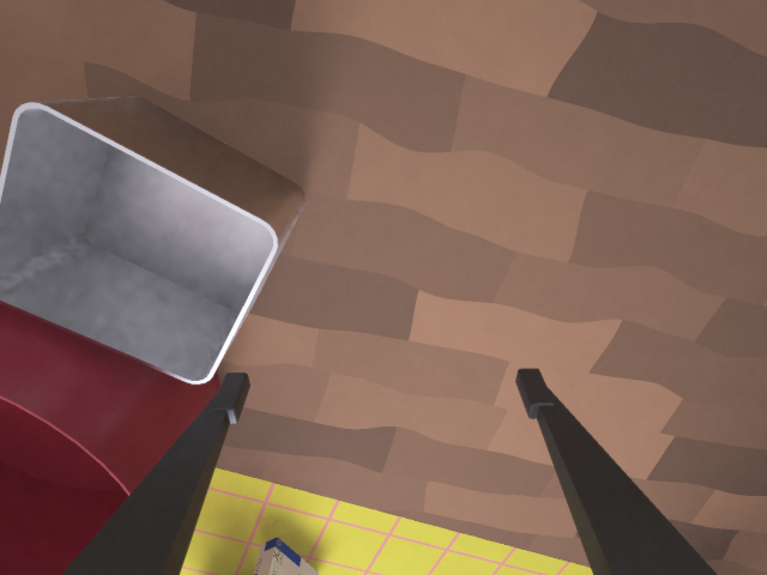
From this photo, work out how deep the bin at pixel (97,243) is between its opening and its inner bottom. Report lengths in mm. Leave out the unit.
65
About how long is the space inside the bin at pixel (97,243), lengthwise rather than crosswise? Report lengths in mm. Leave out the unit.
94
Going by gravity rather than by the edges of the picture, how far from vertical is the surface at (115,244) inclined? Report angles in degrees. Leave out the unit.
90
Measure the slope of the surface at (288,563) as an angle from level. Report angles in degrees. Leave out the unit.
90
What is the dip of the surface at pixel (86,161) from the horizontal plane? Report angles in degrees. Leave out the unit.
90
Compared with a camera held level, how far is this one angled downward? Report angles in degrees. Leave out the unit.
64
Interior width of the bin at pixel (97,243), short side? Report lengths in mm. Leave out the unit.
83
